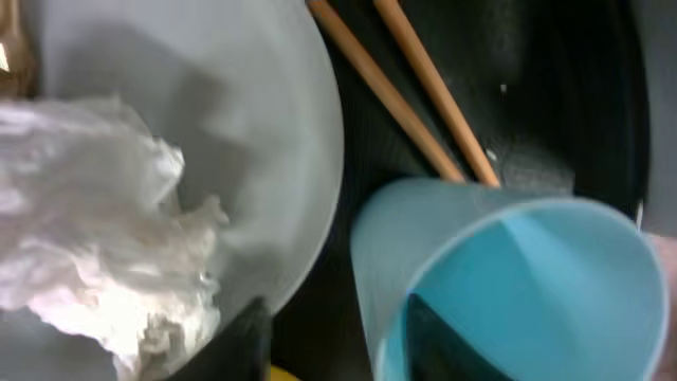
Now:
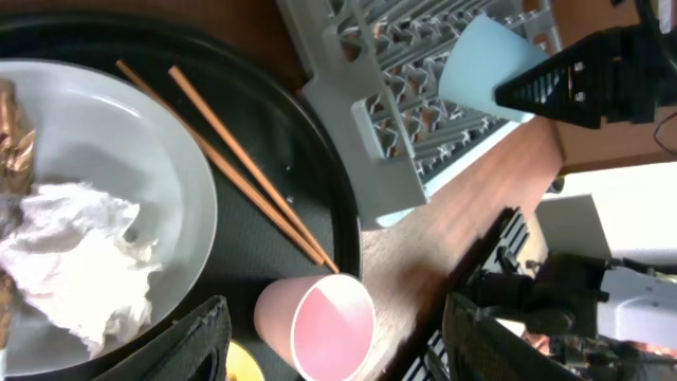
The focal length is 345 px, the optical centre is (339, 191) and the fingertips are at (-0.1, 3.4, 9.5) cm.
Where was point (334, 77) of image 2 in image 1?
out of view
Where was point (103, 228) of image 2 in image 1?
[118, 190]
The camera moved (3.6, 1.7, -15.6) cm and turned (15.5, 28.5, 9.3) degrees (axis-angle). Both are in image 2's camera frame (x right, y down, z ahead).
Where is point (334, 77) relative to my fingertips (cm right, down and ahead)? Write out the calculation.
Match in image 1: out of view, so can't triangulate
Depth by eye: about 32.4 cm
Right of the camera = (x - centre x) * depth / focal length = (334 - 339) * 32.4 / 345 = -0.5 cm
Down from the camera = (y - centre y) * depth / focal length = (77 - 191) * 32.4 / 345 = -10.7 cm
From the fingertips = (right, down, depth) - fingertips = (-0.5, -10.7, 32.4) - (-0.1, 3.4, 9.5) = (-0.4, -14.1, 22.9) cm
If I closed now, would that point be between the fingertips? no
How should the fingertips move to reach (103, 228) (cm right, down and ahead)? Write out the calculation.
Match in image 1: (118, 190)
Lens distortion: small
With the camera's turn undone = (118, 190) rotated by (-15.5, -28.5, -9.3) degrees = (-314, 417)
Disparity in x = -314 - 103 = -417 px
Pixels from centre = -314 - 339 = -653 px
Depth = (focal length * move right - pixels from centre * move ahead) / disparity = (345 * 3.6 - (-653) * (-15.6)) / (-417) = (1242 - 10186.8) / (-417) = -8944.8 / (-417) = 21.5 cm
Right of the camera: about -14.9 cm
Down from the camera: about 2.3 cm
From the fingertips = (right, down, depth) - fingertips = (-14.9, 2.3, 21.5) - (-0.1, 3.4, 9.5) = (-14.8, -1.1, 12.0) cm
If I closed now, would that point be between the fingertips? no
